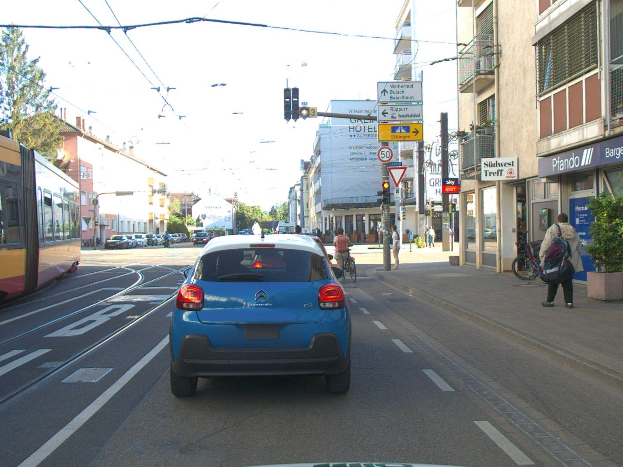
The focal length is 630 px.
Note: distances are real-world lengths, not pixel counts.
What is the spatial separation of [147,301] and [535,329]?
28.0 feet

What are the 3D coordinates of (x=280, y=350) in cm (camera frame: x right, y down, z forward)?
(-26, 96, 545)

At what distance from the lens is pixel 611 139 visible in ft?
38.1

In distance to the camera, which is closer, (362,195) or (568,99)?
(568,99)

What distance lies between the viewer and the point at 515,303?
11.7 m

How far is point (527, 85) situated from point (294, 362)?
13617 mm

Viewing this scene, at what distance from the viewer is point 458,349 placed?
326 inches

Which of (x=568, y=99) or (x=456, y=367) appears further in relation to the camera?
(x=568, y=99)

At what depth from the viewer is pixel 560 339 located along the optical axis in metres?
7.95

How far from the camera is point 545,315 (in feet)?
32.9

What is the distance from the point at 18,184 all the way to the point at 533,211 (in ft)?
40.8

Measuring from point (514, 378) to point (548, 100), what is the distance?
918 cm

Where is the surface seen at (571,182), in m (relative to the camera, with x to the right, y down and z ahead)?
(6.06, -1.13, 14.47)

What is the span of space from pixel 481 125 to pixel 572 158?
6129 mm

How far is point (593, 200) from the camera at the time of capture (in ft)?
37.8

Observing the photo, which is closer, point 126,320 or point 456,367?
point 456,367

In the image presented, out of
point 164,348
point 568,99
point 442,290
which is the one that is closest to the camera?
point 164,348

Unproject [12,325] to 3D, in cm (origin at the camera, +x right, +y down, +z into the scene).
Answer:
(-499, 147, 1067)

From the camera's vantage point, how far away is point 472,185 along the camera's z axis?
21.7 meters

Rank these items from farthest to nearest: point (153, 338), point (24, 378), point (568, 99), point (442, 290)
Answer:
point (442, 290) → point (568, 99) → point (153, 338) → point (24, 378)

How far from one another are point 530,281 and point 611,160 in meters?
4.65

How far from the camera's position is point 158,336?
9.40 m

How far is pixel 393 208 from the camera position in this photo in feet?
224
